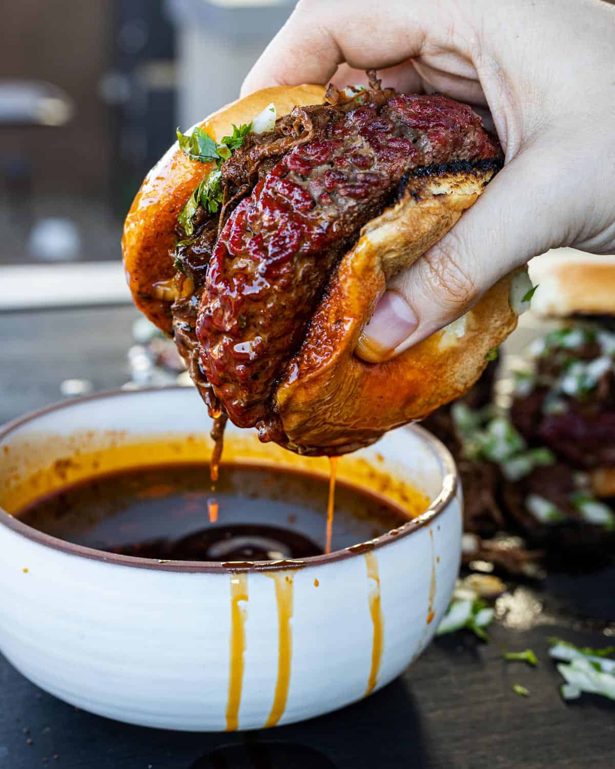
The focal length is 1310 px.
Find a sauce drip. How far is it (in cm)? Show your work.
Position in the image: (237, 649)
Edges: (232, 730), (240, 573)
Size in pixels = sqrt((240 - 232)**2 + (730 - 573)**2) = 157 px
Real size ~ 4.2 cm
Distance = focal length * real size / size in pixels = 1310 * 4.2 / 157 = 35.0 cm
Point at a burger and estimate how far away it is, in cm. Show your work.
Position in the image: (313, 256)
Edges: (251, 425), (374, 75)
Size in pixels = sqrt((374 - 251)**2 + (425 - 75)**2) = 371 px
Real size ~ 10.2 cm
Distance = focal length * real size / size in pixels = 1310 * 10.2 / 371 = 36.0 cm
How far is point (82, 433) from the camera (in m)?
0.451
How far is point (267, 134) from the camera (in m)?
0.365
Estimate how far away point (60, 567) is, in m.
0.351
